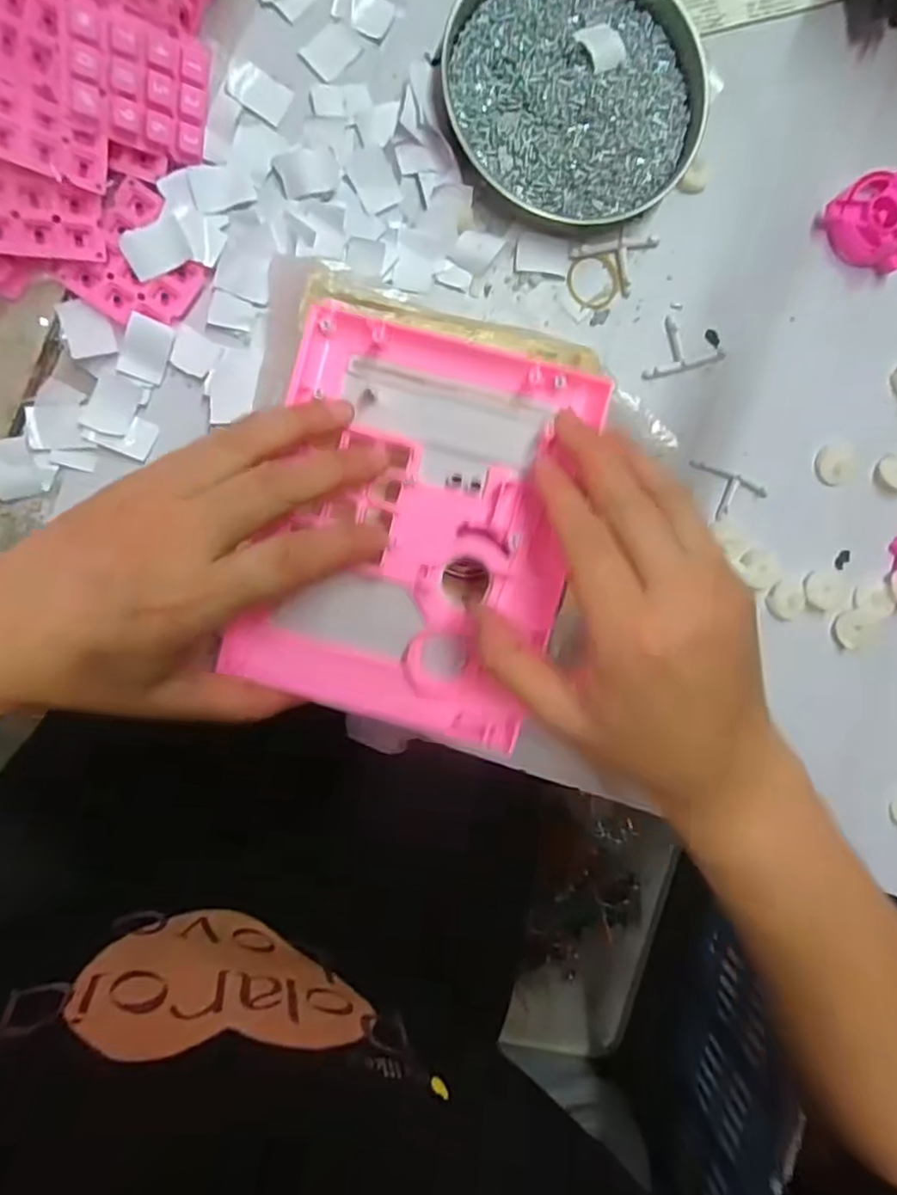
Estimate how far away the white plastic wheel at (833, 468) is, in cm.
36.8
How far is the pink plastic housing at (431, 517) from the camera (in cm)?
26.9
